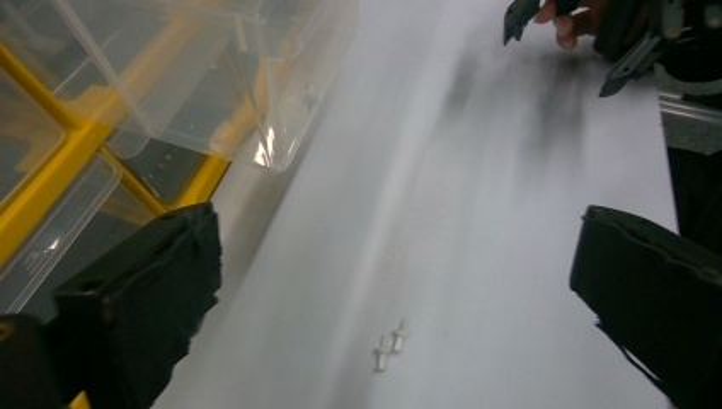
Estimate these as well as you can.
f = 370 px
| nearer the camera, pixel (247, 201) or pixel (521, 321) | Pixel (521, 321). |
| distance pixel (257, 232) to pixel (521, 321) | 20 centimeters. |
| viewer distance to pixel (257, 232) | 28 centimeters. |
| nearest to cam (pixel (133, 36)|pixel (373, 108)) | Pixel (133, 36). |
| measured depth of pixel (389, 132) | 33 centimeters. |
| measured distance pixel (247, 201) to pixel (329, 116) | 11 centimeters. |
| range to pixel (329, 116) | 34 centimeters. |
